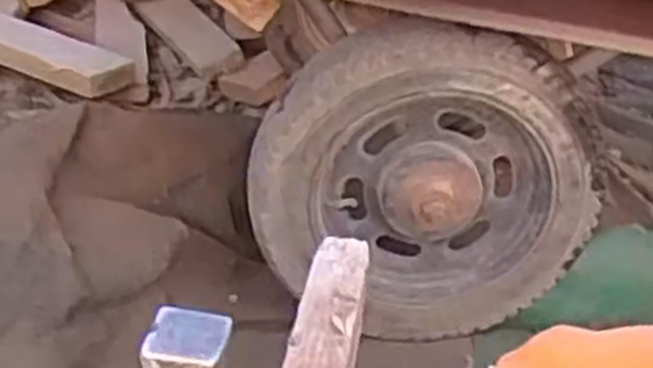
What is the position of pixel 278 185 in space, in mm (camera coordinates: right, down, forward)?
(-46, 1, 961)

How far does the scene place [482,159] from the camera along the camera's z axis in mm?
993

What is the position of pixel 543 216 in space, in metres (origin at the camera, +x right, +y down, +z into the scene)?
(0.230, 0.035, 1.009)

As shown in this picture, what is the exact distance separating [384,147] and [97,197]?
0.994 ft

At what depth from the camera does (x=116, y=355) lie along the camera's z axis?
3.191 feet

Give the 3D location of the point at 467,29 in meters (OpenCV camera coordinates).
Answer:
(0.132, -0.144, 0.894)

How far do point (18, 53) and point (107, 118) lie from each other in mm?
444

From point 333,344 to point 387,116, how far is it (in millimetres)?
406

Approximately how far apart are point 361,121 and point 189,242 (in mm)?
238

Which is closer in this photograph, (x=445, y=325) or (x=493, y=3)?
(x=493, y=3)

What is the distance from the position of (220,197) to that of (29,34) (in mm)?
546

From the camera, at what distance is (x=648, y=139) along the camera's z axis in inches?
57.66

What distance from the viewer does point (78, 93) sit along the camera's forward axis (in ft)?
4.637

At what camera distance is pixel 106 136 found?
3.441ft

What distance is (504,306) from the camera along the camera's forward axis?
1.048m

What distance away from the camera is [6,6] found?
1.659 metres

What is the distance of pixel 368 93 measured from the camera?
36.19 inches

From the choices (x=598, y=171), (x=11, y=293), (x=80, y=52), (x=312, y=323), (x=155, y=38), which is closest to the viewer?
(x=312, y=323)

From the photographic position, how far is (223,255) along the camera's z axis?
3.544 feet

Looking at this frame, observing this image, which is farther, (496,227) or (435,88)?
(496,227)

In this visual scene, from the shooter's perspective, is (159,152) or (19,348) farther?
(159,152)

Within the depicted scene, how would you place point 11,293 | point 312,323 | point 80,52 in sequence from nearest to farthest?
point 312,323 → point 11,293 → point 80,52

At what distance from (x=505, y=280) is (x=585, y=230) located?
0.101 m
